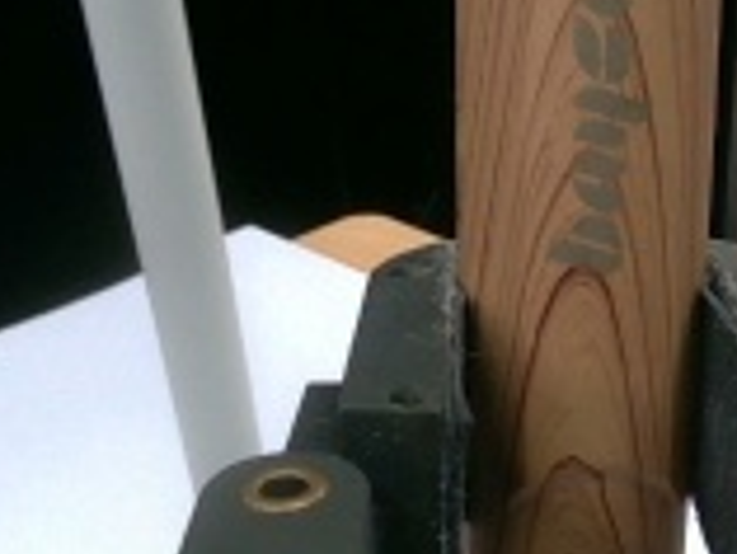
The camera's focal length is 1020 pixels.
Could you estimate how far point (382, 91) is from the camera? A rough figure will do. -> Approximately 64 inches
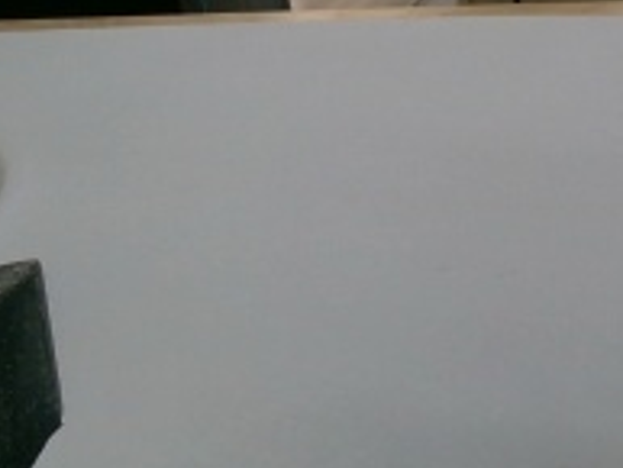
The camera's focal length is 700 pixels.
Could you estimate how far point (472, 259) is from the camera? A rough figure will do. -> Approximately 8 inches
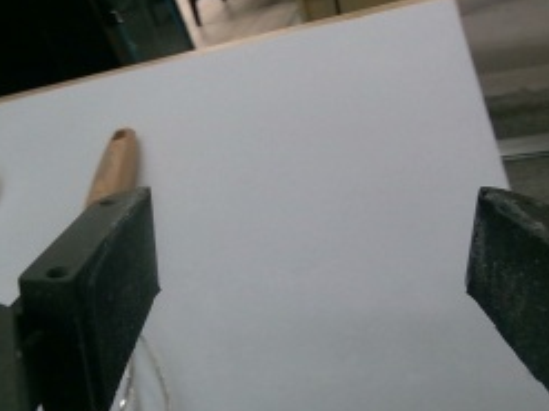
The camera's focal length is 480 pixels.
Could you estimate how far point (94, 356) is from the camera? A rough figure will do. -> Approximately 3 inches
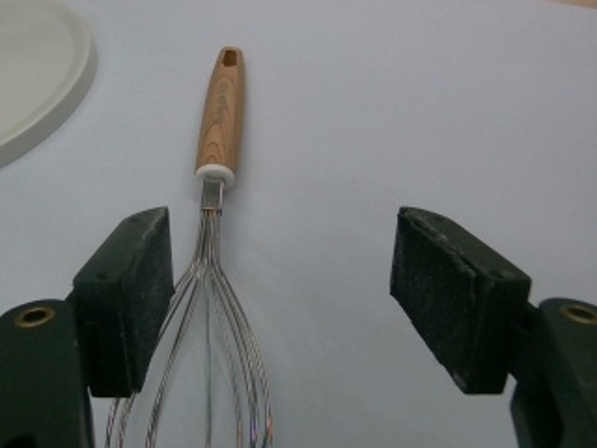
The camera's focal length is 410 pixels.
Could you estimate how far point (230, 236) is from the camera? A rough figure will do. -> Approximately 8 inches
